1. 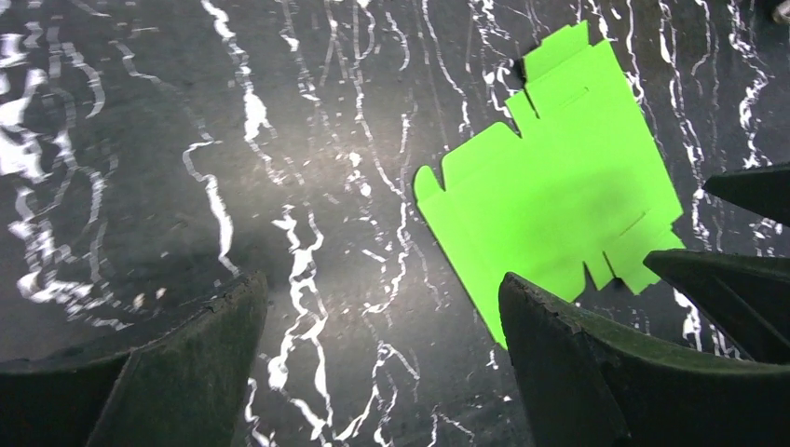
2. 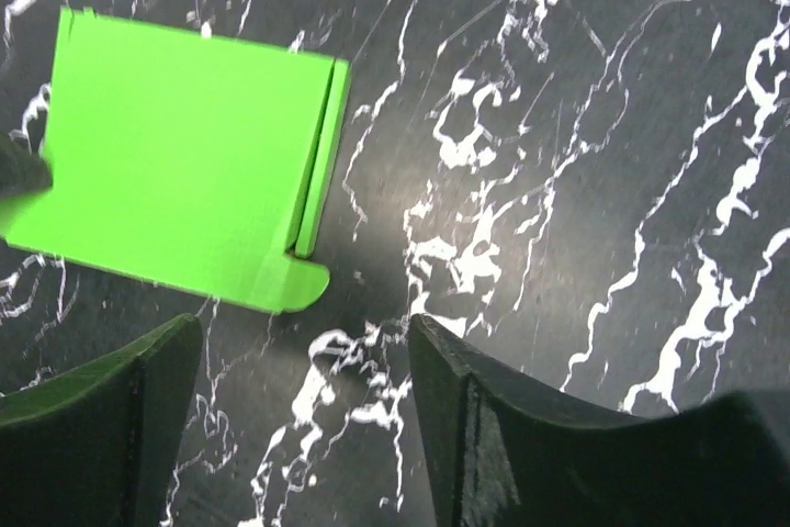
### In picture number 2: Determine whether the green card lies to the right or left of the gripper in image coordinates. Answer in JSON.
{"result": "left"}

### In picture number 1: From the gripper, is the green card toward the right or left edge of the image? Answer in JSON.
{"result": "right"}

